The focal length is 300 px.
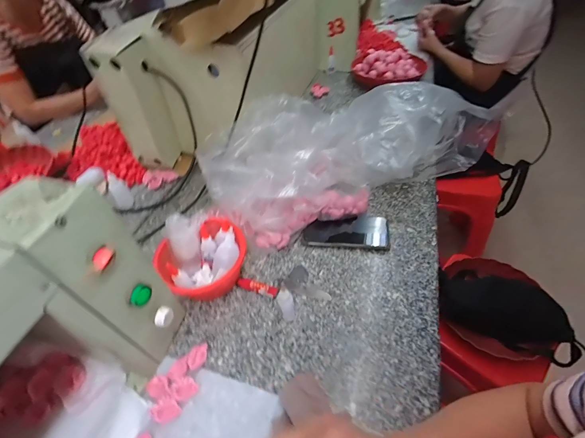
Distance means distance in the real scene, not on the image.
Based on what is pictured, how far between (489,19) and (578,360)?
95.0 cm

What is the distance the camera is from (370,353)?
0.44 m

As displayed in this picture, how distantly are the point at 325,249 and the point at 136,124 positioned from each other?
1.649 ft

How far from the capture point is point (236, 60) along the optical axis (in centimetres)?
58.8

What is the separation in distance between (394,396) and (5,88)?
1.37 m

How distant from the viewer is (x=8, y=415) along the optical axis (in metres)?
0.39

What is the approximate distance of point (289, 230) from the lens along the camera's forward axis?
0.59 metres

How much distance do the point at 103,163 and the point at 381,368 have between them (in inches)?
30.37

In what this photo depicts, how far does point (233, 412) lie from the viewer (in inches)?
15.89

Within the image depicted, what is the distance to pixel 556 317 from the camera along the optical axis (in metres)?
0.62

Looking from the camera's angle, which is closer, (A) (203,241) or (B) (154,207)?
(A) (203,241)

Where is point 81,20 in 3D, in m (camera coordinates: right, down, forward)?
(-0.780, -0.733, 1.121)

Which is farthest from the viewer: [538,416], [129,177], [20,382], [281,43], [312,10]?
[281,43]

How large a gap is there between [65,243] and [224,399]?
0.29 m

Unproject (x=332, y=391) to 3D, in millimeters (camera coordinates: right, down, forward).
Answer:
(55, 234, 412)

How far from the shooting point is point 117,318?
357 mm

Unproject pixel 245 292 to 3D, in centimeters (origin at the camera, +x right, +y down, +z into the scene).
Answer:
(-8.2, 12.8, 52.6)

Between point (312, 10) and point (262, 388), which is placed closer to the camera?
point (262, 388)

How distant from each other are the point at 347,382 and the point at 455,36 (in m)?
1.18

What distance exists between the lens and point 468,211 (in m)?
1.05

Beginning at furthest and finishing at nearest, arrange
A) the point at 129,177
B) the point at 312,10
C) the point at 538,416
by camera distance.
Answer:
the point at 312,10 → the point at 129,177 → the point at 538,416

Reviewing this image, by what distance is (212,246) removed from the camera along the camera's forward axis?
538 mm

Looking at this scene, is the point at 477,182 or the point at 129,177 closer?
the point at 129,177
